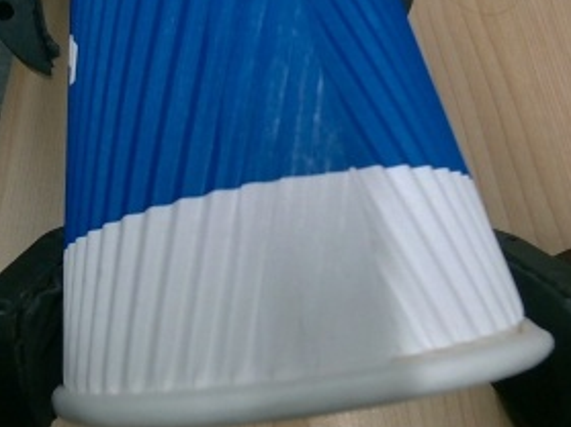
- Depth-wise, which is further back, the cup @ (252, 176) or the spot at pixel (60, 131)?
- Farther: the spot at pixel (60, 131)
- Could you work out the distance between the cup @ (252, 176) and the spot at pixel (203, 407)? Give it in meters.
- About 0.027m, straight-line.
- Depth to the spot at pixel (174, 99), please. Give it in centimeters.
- About 5.2cm.
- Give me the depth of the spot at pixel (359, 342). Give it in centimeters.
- 5.1cm or so.
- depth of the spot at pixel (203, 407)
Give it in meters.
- The spot at pixel (203, 407) sits about 0.050m away.
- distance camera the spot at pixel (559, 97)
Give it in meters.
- Around 0.249m.
